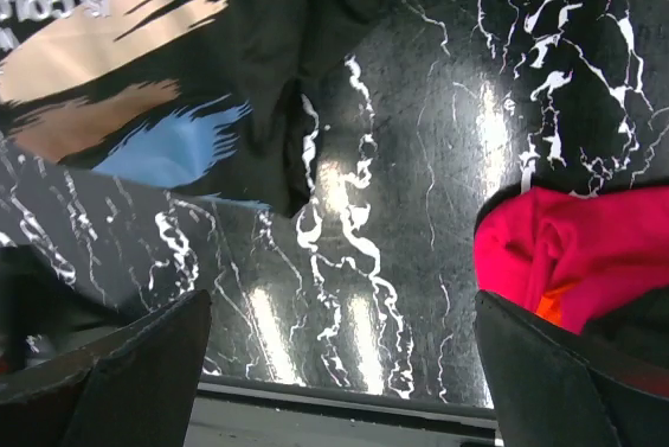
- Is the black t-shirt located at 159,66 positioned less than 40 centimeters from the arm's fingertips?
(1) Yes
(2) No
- 1
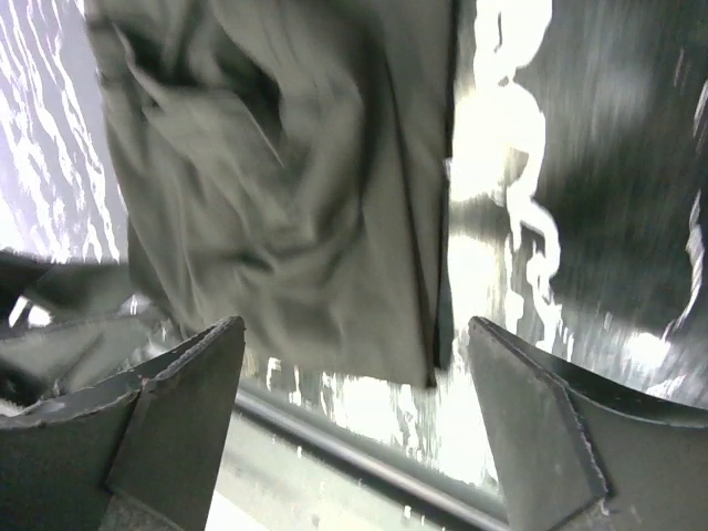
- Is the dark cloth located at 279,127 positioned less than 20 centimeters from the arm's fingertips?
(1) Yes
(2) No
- 1
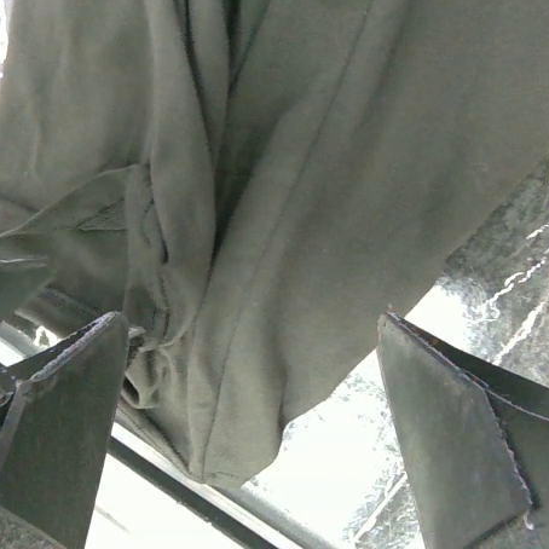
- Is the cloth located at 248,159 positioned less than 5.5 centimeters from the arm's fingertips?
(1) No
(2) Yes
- 1
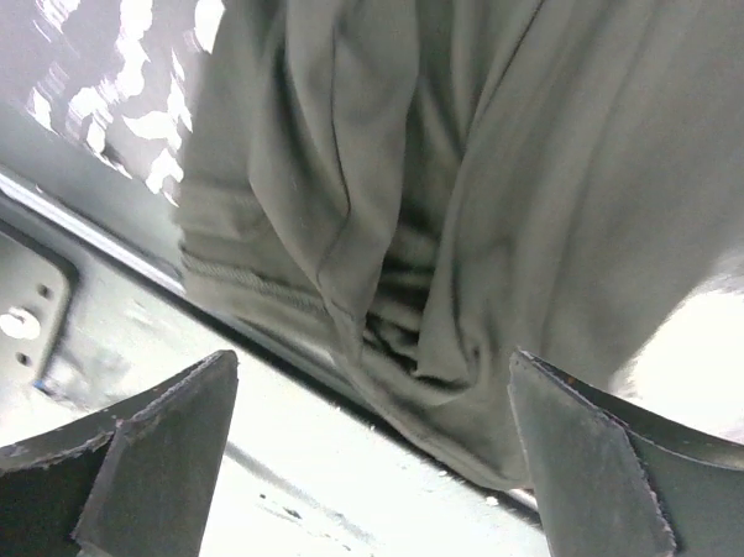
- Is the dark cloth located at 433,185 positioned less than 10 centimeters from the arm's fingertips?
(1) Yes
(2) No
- 1
